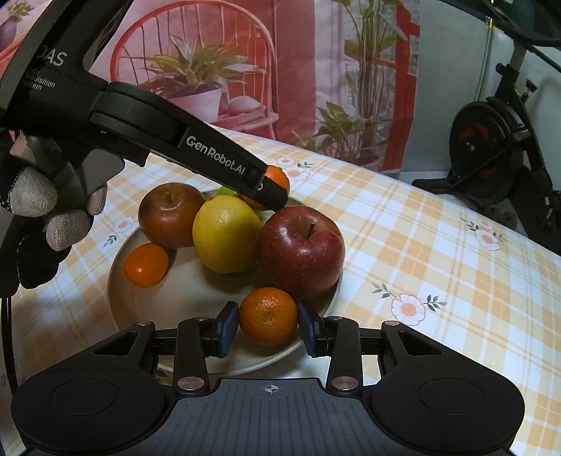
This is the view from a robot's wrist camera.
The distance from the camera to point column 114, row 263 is 20.4 centimeters.
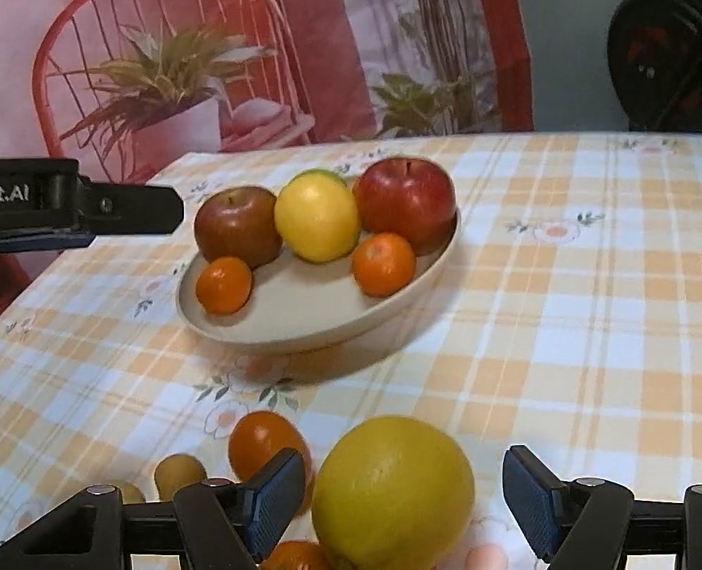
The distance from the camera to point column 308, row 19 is 78.0 centimeters.
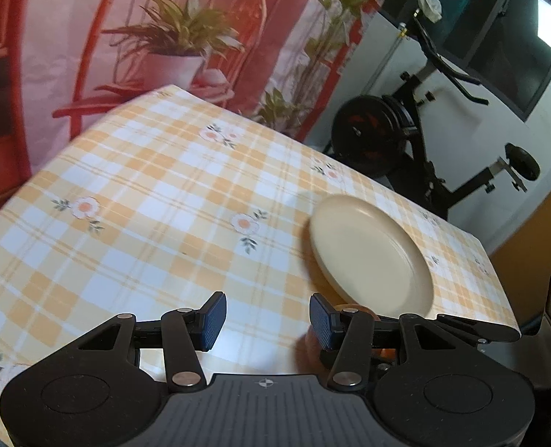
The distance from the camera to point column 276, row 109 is 85.2 centimeters.
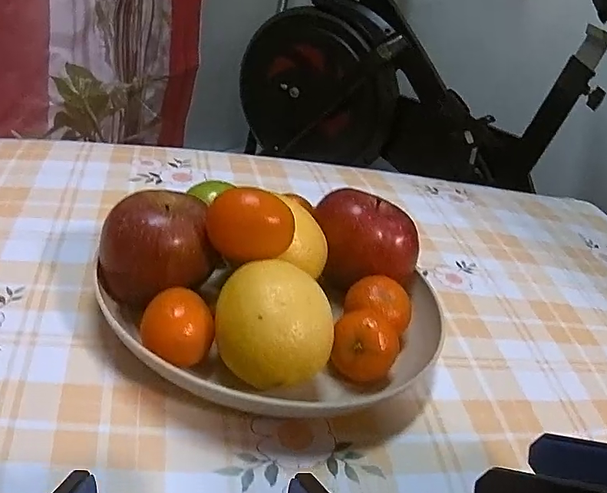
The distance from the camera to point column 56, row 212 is 37.8 centimeters.
